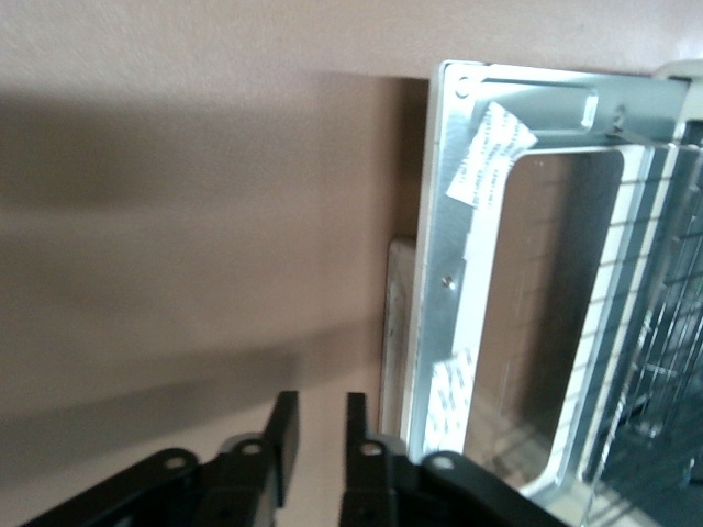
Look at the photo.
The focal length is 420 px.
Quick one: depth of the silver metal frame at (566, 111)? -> 0.177 m.
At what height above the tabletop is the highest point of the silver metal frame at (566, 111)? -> 0.044 m.
